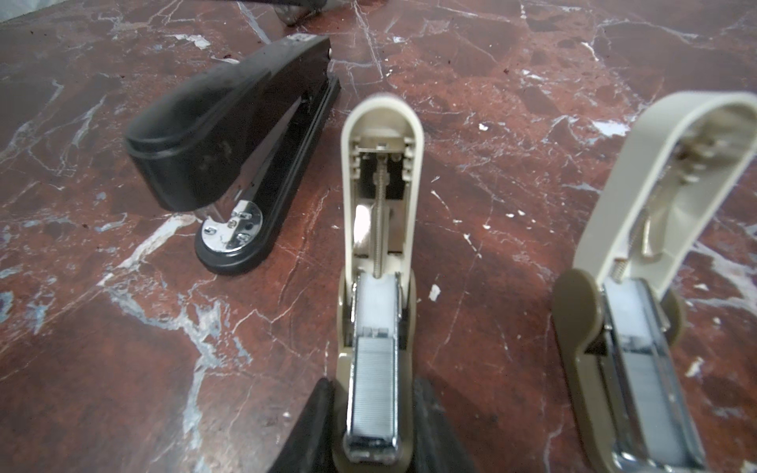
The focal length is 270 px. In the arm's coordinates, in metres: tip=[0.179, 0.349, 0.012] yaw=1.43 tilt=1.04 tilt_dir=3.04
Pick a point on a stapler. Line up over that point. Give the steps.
Stapler: pixel (222, 143)
Going straight down, the gripper lands at: (365, 390)
Offset right in the image ≈ -0.047 m
Offset up in the image ≈ 0.070 m
Image right, in the arm's axes = (cos(yaw), sin(yaw)) = (cos(1.43), sin(1.43)) = (0.140, 0.990)
Image up, in the arm's axes = (-sin(yaw), cos(yaw)) = (-0.990, 0.140)
Move = offset right × image right + offset up × image up = -0.047 × (0.140, 0.990) + 0.070 × (-0.990, 0.140) = (-0.076, -0.037) m
New position = tip + move = (0.179, 0.349) + (-0.076, -0.037) = (0.103, 0.312) m
Length of the move = √((-0.076)² + (-0.037)²) = 0.085 m
Lined up to begin with (within 0.02 m)? 0.085 ≥ 0.02, so no
